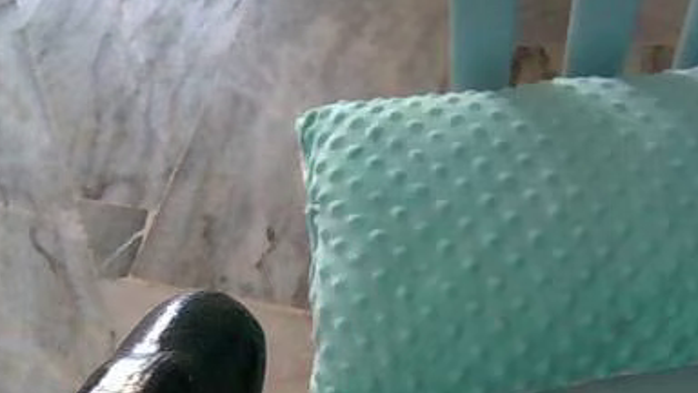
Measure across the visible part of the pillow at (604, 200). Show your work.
Actual span ≈ 21.4 cm
Opposite edges: (587, 78), (629, 373)
Apparent span = sqrt((629 - 587)^2 + (373 - 78)^2) = 298 px
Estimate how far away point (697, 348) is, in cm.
47.3
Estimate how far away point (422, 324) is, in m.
0.460
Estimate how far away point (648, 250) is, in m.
0.464
